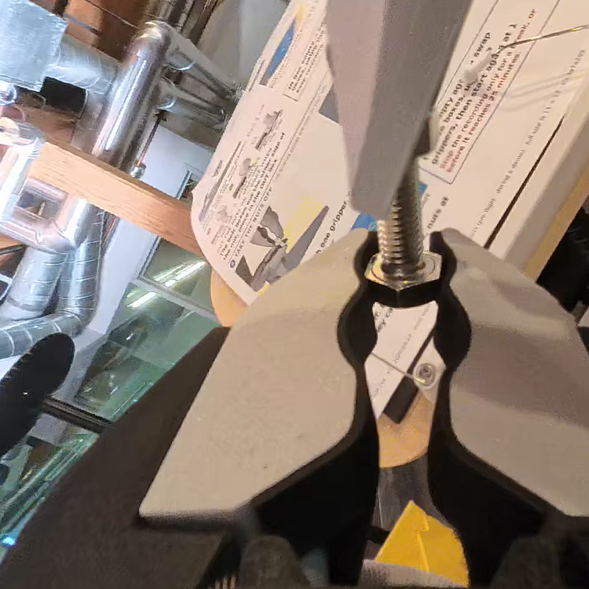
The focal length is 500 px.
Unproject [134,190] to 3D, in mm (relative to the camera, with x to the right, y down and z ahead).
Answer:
(-729, -509, 2646)

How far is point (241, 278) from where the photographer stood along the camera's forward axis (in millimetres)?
389

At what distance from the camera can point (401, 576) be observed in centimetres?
17.8

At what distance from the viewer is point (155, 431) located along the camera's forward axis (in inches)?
3.17

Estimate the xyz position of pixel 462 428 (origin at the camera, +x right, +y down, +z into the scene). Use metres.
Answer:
(0.025, 0.020, 0.071)

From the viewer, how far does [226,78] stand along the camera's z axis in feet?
12.788

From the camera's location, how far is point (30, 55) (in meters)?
2.143

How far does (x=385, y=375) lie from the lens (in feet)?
0.932

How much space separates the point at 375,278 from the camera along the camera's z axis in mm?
107

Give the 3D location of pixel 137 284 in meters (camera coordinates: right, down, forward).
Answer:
(-1.115, -0.080, 4.166)

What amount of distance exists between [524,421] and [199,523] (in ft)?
0.151

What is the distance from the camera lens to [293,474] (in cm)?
6.9

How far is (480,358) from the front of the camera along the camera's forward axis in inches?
3.21
